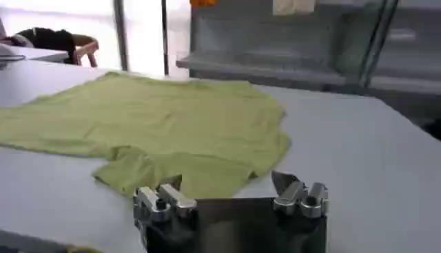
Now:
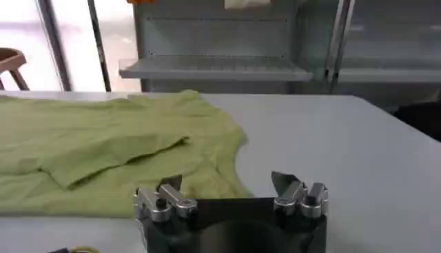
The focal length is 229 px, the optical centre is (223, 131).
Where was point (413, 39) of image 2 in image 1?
out of view
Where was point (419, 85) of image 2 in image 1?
out of view
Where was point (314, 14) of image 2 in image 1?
[356, 23]
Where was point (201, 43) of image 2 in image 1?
[247, 43]
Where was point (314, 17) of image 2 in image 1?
[355, 26]
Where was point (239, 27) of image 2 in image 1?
[283, 31]
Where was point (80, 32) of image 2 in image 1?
[140, 25]
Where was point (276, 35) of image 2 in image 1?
[317, 40]
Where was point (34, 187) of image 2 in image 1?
[159, 123]
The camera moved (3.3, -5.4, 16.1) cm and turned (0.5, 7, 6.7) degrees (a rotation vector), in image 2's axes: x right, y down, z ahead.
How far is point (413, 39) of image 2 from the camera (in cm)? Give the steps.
Same point in image 1: out of view, so can't triangulate
Depth by eye ≈ 125.4 cm
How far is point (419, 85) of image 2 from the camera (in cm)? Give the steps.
Same point in image 1: out of view, so can't triangulate
Depth by eye ≈ 139.6 cm
